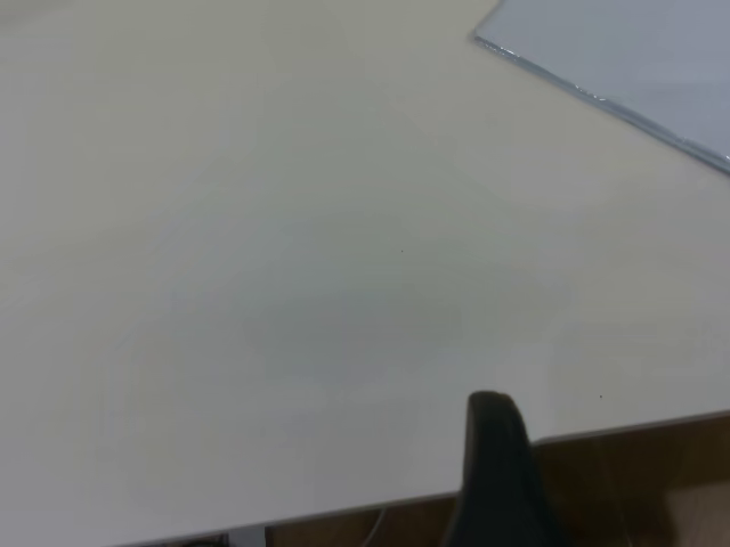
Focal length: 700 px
Which is further into the scene, pixel column 549, row 293 or the bag near column 639, row 57?
[A] pixel column 549, row 293
[B] the bag near column 639, row 57
[B] the bag near column 639, row 57

Which is further into the scene, pixel column 329, row 407 or pixel column 145, row 92?
[A] pixel column 329, row 407
[B] pixel column 145, row 92
[B] pixel column 145, row 92

Which is further into the scene, pixel column 558, row 349 or pixel column 686, row 508?
[A] pixel column 686, row 508
[B] pixel column 558, row 349
[A] pixel column 686, row 508

Which is further into the scene, pixel column 615, row 209 or pixel column 349, row 471?
[A] pixel column 349, row 471
[B] pixel column 615, row 209
[B] pixel column 615, row 209

Roughly how far is the bag near column 639, row 57 from pixel column 686, row 508 in the actual scene?
[A] 51.1 centimetres
[B] 93.1 centimetres
[B] 93.1 centimetres

